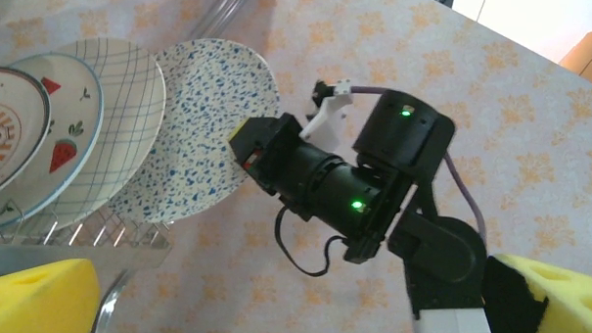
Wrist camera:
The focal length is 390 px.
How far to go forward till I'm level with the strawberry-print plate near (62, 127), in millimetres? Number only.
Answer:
288
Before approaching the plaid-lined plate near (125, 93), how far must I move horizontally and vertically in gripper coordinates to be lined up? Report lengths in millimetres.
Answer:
left 191 and down 79
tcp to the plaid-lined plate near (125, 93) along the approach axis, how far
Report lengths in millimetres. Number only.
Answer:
344
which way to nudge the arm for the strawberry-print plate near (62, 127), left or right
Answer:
left
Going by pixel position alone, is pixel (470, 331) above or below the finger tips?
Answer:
below
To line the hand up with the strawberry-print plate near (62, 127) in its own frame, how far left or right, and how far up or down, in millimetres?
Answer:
left 240 and down 97
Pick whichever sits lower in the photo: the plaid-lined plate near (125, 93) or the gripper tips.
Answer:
the gripper tips
